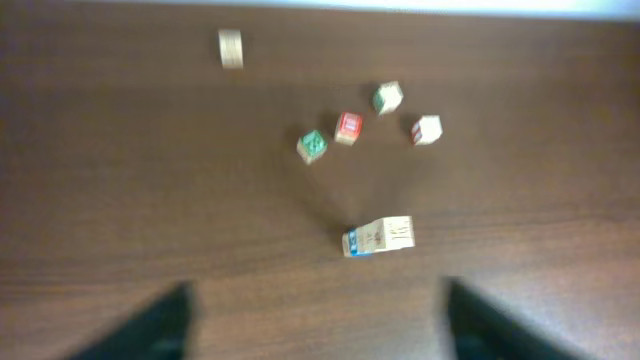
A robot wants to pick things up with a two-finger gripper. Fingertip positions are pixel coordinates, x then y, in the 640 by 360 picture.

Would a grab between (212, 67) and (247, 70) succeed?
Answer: No

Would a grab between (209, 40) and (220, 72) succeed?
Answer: No

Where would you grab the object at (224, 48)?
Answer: [[214, 51], [248, 53]]

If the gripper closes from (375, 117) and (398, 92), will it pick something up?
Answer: Yes

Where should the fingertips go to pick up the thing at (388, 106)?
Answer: [[375, 81], [395, 122]]

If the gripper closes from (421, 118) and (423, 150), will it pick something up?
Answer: Yes

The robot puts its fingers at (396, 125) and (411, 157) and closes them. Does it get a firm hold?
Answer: No

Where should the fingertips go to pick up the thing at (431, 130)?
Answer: [[418, 116], [428, 151]]

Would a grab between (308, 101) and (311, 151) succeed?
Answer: No

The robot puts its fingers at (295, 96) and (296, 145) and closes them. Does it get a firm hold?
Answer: No

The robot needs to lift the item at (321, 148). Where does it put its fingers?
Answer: [[292, 140], [328, 156]]

